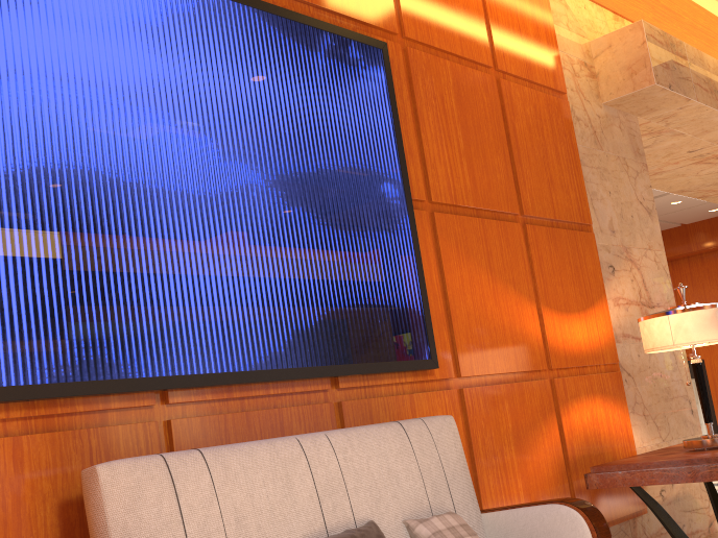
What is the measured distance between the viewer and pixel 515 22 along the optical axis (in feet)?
17.1

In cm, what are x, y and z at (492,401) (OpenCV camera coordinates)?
(60, 60, 421)

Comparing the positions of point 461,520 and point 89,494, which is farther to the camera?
point 461,520

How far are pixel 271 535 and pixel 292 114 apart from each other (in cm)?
162

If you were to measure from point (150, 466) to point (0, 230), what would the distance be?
2.51 feet

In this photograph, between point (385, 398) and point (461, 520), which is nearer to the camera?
point (461, 520)

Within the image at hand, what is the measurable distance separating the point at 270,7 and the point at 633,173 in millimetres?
3341

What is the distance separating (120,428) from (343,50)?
1916 millimetres

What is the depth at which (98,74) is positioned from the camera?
287cm

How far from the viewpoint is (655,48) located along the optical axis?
5.88 metres

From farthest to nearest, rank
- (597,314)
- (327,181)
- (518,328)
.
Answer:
(597,314)
(518,328)
(327,181)

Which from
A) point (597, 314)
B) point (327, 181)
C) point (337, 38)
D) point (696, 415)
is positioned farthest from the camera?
point (696, 415)

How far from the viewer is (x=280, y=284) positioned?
3273mm

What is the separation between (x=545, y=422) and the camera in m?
4.51

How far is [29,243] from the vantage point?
2.55m

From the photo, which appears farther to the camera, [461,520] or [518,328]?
[518,328]

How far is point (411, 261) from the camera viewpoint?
12.8 feet

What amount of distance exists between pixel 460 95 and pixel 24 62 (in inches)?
96.1

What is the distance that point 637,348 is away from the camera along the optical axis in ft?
18.3

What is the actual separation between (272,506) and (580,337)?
2.71 metres

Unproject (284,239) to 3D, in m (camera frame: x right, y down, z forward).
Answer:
(-0.27, -0.11, 3.34)

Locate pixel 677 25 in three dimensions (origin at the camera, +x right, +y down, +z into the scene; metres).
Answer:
(2.48, -1.90, 7.35)

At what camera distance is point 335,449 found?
9.81 feet
